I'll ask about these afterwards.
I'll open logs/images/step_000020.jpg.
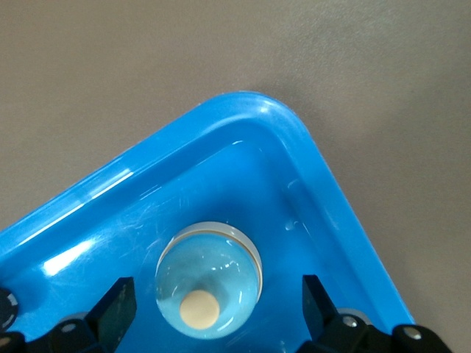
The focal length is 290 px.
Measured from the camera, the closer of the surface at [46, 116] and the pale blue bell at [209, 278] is the pale blue bell at [209, 278].
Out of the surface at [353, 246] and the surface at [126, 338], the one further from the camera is the surface at [126, 338].
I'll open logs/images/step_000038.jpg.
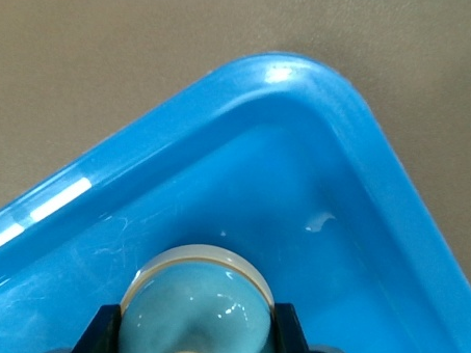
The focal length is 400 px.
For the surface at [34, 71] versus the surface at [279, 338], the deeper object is the surface at [34, 71].
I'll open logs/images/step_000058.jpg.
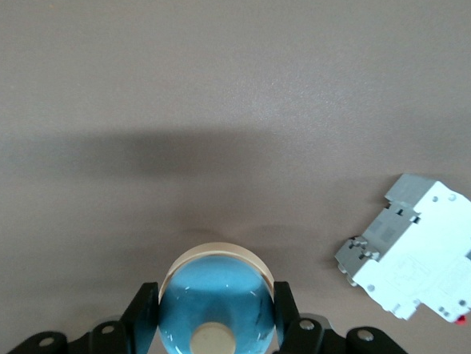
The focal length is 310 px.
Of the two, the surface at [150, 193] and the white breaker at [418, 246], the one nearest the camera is the white breaker at [418, 246].
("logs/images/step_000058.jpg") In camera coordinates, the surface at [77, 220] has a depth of 0.206 m.
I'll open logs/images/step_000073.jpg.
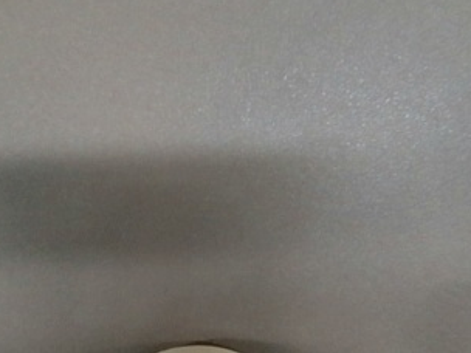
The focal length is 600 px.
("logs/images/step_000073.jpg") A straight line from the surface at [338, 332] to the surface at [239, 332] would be 0.029 m long.
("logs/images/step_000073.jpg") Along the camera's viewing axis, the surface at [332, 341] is 0.172 m out.
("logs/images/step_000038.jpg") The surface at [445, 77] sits 0.164 m from the camera.
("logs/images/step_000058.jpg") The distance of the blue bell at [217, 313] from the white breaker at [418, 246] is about 0.118 m.
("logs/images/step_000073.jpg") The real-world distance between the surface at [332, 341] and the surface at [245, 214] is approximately 0.045 m.
